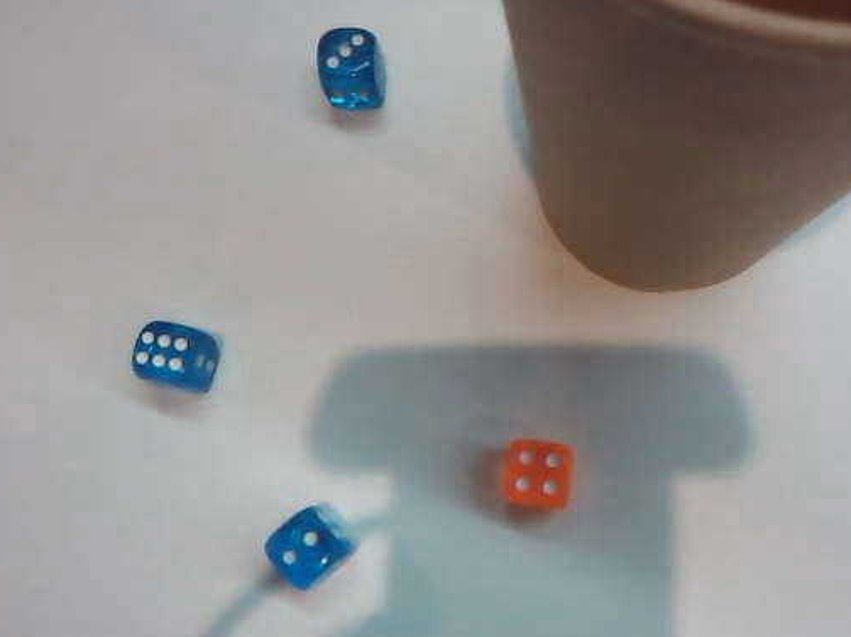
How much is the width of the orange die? 0.5 in, roughly.
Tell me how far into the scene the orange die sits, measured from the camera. It's 5.4 in away.
